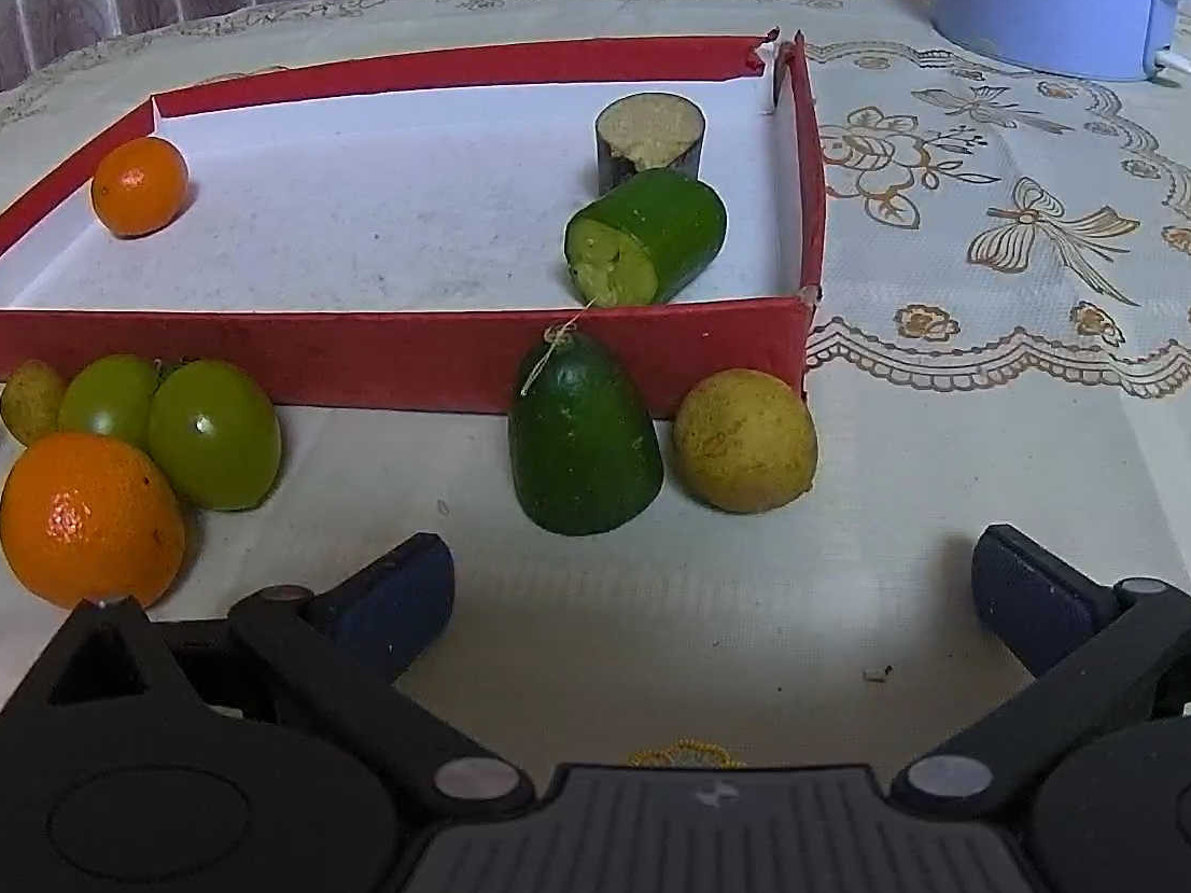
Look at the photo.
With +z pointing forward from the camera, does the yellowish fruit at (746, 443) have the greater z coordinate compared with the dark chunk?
no
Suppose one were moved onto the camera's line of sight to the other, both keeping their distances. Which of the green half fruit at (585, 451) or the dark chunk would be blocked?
the dark chunk
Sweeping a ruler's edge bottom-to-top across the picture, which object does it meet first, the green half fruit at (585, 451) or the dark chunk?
the green half fruit
